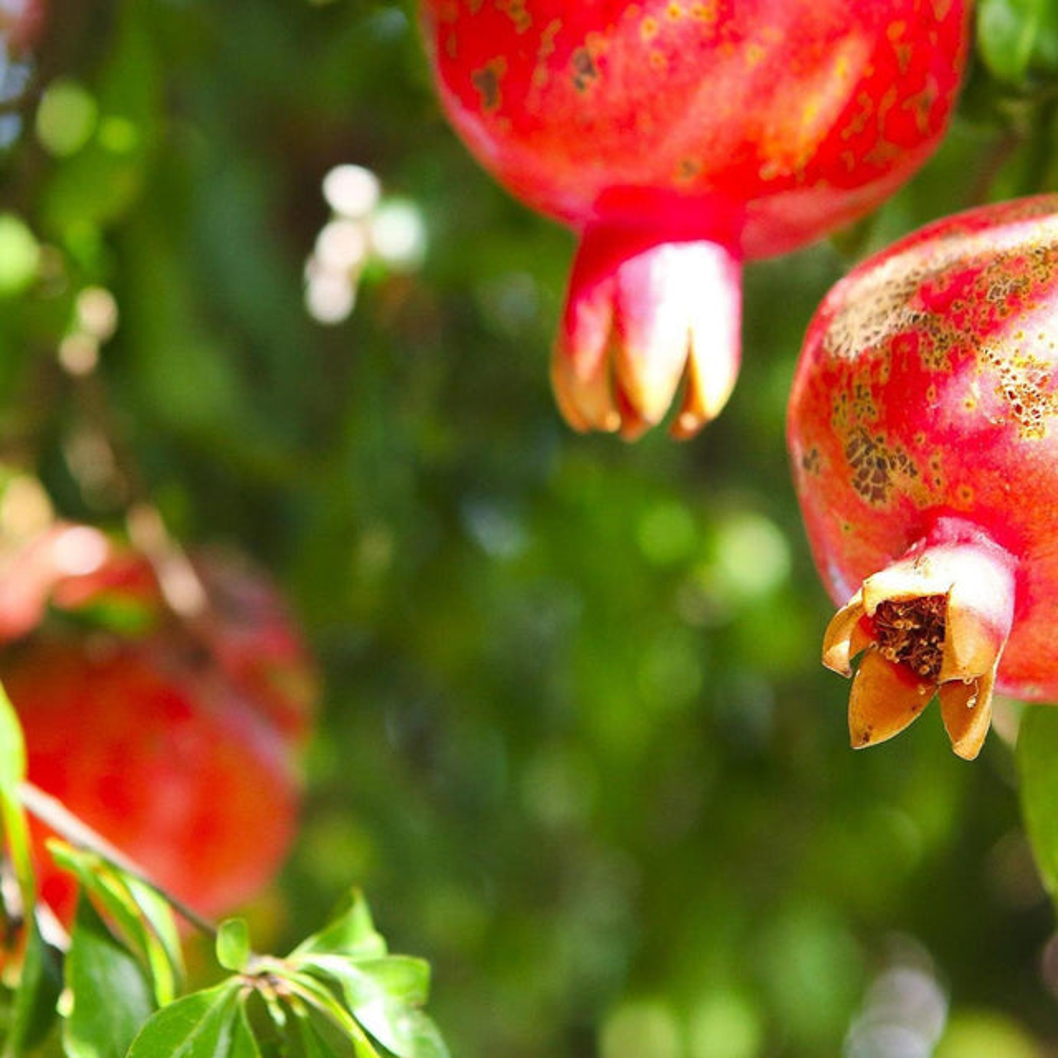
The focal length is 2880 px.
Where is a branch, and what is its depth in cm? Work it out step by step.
Pixel: (100, 847)
Edge pixels: (19, 787), (215, 933)
Apparent size = sqrt((215 - 19)**2 + (933 - 787)**2) = 244 px
Physical size ~ 4.1 cm
Depth = focal length * physical size / apparent size = 2880 * 4.1 / 244 = 48.4 cm
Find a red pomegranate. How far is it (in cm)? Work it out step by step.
Pixel: (156, 767)
Edge pixels: (17, 648), (275, 867)
Apparent size = sqrt((275 - 17)**2 + (867 - 648)**2) = 338 px
Physical size ~ 7.9 cm
Depth = focal length * physical size / apparent size = 2880 * 7.9 / 338 = 67.3 cm
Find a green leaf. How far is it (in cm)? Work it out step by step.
Pixel: (131, 915)
Edge pixels: (53, 838), (182, 981)
Apparent size = sqrt((182 - 53)**2 + (981 - 838)**2) = 193 px
Physical size ~ 3.2 cm
Depth = focal length * physical size / apparent size = 2880 * 3.2 / 193 = 47.8 cm
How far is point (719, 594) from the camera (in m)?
0.908
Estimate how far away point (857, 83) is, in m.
0.446
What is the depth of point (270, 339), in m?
0.824
